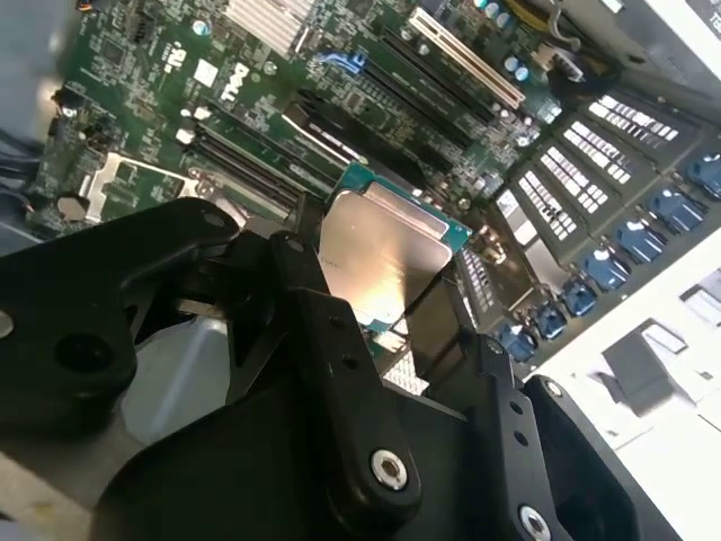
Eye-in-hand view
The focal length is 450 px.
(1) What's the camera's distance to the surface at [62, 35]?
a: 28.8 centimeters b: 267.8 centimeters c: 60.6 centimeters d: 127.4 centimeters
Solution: a: 28.8 centimeters
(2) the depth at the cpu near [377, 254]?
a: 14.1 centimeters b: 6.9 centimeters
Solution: a: 14.1 centimeters
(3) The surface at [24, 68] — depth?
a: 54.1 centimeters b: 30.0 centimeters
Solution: b: 30.0 centimeters
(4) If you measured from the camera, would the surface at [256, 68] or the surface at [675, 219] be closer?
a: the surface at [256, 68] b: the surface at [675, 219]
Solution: b: the surface at [675, 219]
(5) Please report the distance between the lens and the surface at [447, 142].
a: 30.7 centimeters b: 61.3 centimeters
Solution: a: 30.7 centimeters
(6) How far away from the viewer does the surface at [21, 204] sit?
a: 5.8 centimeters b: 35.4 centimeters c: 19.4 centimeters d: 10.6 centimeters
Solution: b: 35.4 centimeters
